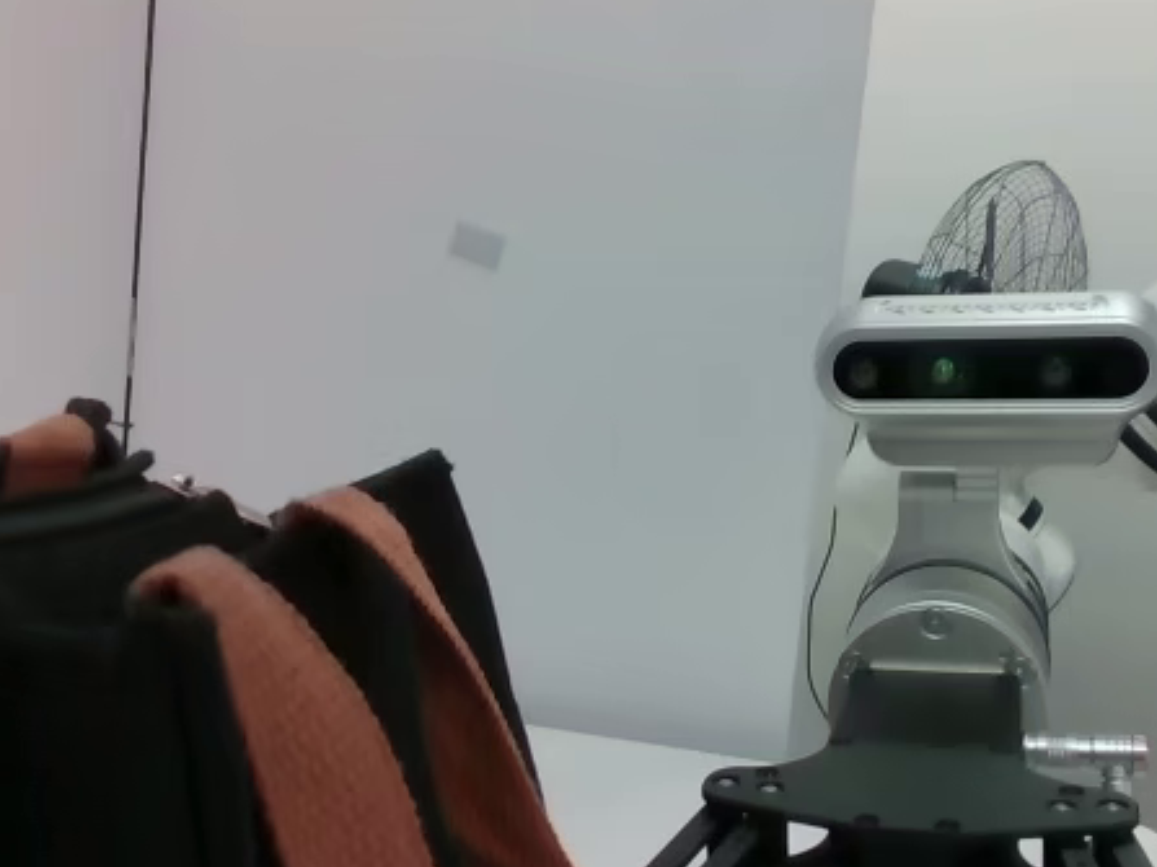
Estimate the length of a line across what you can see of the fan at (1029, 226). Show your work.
Physical size ≈ 20.7 cm
Edge pixels: (938, 226), (1080, 226)
Size in the image = 1080 - 938 = 142 px
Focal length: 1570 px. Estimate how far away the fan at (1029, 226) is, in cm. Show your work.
Depth = focal length × physical size / size in the image = 1570 × 20.7 / 142 = 228.9 cm
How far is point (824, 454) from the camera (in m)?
0.870
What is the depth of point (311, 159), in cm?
88.5
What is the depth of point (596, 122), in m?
0.859
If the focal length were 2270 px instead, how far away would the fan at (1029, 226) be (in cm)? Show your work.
Depth = focal length × physical size / size in the image = 2270 × 20.7 / 142 = 330.9 cm
